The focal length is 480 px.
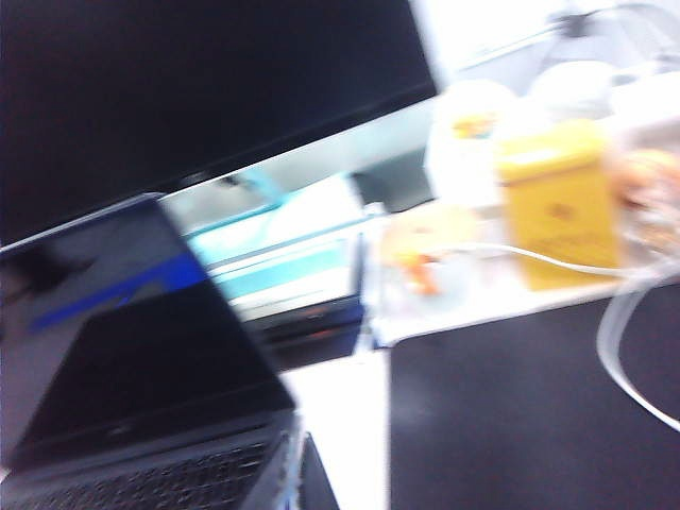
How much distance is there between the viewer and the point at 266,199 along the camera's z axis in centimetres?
62.7

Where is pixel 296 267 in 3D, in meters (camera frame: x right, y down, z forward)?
(-0.049, 0.014, 0.478)

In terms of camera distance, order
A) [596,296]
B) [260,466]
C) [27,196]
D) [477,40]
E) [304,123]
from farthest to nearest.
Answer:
[477,40] > [27,196] > [304,123] > [596,296] > [260,466]

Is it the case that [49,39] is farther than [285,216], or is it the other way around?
[285,216]

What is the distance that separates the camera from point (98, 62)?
0.436 metres

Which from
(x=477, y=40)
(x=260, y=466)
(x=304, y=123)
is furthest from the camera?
(x=477, y=40)

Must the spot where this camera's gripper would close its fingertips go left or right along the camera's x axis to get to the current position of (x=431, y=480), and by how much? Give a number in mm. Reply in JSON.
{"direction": "right", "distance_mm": 67}

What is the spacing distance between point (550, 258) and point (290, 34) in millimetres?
299

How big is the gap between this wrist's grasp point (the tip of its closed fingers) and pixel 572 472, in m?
0.274

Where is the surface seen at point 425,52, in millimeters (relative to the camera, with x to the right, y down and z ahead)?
(70, -178, 429)

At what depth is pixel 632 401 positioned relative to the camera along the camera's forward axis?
1.070 ft

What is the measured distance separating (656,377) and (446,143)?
0.269 metres

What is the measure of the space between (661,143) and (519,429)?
279 mm

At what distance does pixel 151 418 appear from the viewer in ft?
1.380

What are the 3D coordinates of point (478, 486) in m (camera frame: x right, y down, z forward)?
(0.086, 0.151, 0.316)

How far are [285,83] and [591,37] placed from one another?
36.2 centimetres

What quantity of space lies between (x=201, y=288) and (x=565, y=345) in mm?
284

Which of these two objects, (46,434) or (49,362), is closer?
(49,362)

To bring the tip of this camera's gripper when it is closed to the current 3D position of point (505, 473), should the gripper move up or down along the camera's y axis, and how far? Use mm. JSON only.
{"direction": "down", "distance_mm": 106}

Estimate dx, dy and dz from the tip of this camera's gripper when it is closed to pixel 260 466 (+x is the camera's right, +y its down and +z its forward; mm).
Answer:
(-57, 128, 281)

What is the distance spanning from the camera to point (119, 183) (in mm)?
503

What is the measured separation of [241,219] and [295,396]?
264 mm

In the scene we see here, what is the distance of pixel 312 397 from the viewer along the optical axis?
44.1 cm

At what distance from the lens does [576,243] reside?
411 millimetres

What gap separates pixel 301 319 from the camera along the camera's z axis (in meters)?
0.473

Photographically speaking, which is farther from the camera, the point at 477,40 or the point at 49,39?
the point at 477,40

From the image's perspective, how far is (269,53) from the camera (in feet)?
1.413
